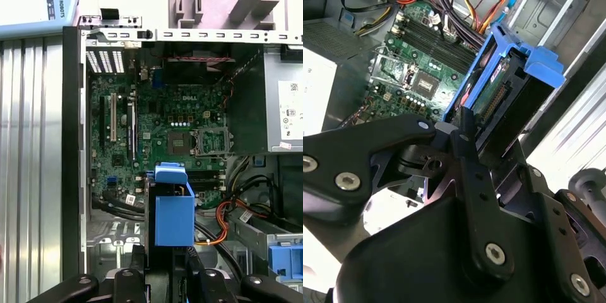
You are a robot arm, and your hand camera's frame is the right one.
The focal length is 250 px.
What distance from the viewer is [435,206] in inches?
3.14

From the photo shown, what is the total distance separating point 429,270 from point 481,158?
0.091m

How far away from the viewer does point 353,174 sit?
7.2 centimetres

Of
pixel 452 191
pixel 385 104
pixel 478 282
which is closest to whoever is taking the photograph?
pixel 478 282

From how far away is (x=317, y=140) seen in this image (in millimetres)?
77

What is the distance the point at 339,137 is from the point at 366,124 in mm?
14

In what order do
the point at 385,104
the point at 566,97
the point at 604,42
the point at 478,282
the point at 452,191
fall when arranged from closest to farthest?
the point at 478,282 < the point at 452,191 < the point at 604,42 < the point at 566,97 < the point at 385,104

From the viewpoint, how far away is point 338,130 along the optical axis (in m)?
0.085

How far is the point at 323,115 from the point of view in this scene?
0.337 metres

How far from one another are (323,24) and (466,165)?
1.274 feet

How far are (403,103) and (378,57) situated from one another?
0.093m

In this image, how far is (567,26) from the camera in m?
0.381

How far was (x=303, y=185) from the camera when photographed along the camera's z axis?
63 mm

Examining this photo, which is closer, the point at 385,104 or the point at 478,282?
the point at 478,282

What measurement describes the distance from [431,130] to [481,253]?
6.5 cm

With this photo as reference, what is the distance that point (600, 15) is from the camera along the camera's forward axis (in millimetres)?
294

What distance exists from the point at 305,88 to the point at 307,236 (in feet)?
1.011

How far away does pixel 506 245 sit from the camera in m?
0.069

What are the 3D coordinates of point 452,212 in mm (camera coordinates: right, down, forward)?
(0, 20, 80)

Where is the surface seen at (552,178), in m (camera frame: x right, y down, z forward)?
(0.216, 0.059, 0.544)

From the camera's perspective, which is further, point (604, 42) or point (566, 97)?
point (566, 97)

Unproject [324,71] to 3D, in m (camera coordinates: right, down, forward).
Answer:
(-0.156, -0.097, 0.303)

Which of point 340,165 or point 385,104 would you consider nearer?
point 340,165
